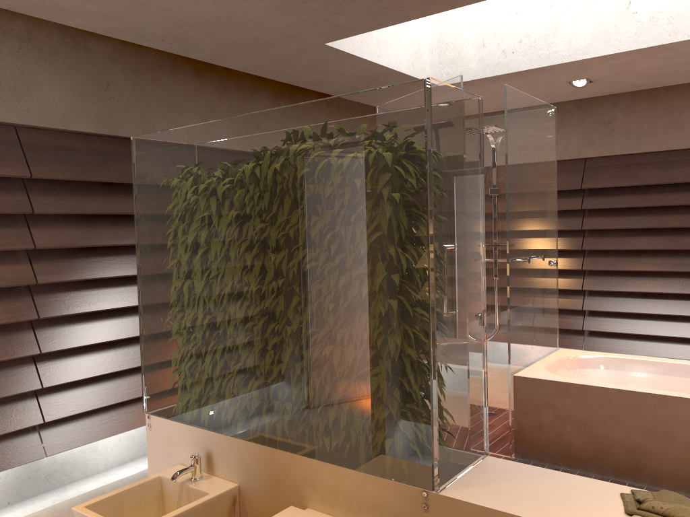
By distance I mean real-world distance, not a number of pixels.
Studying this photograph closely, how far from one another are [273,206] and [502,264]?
110 inches

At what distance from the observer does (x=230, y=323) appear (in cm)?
224

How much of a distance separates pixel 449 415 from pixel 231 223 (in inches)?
40.8

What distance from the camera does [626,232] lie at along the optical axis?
17.7 ft

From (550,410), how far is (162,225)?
2370mm

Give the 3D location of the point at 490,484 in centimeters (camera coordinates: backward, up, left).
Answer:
(-180, -68, -44)

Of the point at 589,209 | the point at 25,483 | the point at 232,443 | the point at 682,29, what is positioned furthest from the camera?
the point at 589,209

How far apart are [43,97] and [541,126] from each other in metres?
3.02

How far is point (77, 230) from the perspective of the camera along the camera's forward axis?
3422 millimetres

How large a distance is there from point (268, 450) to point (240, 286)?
0.60 m

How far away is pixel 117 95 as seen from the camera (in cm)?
365

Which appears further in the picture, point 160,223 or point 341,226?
point 160,223

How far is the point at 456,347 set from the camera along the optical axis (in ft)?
5.97

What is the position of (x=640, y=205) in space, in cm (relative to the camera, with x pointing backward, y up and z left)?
(-525, 47, -260)

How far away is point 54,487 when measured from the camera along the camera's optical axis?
11.4 feet

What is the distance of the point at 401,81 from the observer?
4.52 metres

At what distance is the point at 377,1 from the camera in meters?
2.93

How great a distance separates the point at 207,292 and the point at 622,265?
4323 mm

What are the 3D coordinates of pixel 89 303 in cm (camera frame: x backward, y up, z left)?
(-346, -26, 148)

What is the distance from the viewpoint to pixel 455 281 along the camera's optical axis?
5.94 feet

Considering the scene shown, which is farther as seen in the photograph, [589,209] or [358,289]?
[589,209]

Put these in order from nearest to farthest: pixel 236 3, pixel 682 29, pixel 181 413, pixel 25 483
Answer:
1. pixel 181 413
2. pixel 236 3
3. pixel 25 483
4. pixel 682 29
